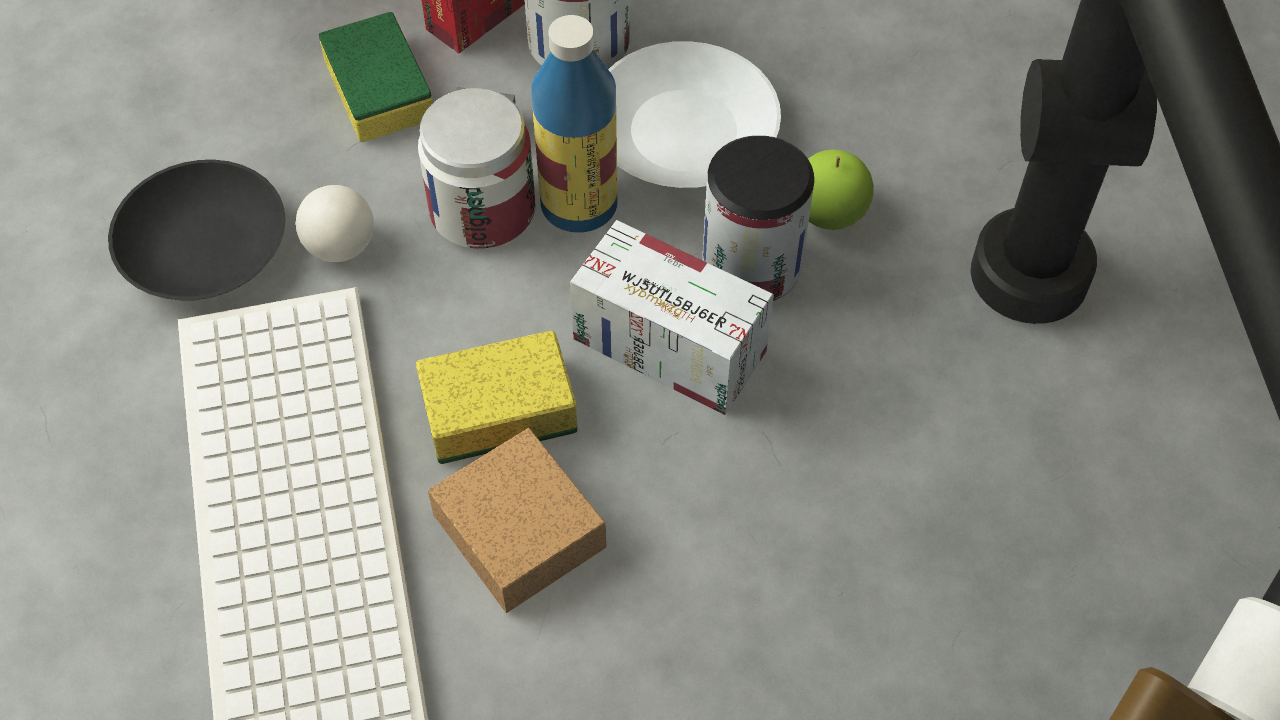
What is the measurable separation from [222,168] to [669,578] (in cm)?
47.0

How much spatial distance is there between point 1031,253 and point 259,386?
1.803 ft

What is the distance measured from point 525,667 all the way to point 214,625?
0.201m

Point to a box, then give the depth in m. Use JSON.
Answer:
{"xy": [518, 519], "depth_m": 1.053}

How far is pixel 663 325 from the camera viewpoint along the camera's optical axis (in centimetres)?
109.1

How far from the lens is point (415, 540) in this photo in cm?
108.7

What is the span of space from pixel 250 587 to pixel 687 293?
348 millimetres

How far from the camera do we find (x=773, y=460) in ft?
3.675

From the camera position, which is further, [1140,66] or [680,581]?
[680,581]

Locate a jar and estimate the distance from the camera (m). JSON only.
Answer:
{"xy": [477, 168], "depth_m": 1.136}

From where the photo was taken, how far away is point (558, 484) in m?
1.067

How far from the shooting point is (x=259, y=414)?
1.119 m

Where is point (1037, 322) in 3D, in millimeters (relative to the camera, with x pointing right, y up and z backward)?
(288, 27, -1175)

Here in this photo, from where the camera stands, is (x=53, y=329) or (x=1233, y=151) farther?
(x=53, y=329)

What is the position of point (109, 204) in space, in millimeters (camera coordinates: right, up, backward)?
(-406, 119, -1238)

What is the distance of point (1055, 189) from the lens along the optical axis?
1.078 metres

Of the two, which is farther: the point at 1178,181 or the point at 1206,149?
the point at 1178,181

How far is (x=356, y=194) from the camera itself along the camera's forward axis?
1.185 metres

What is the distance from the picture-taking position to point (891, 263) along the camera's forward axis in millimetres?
1210
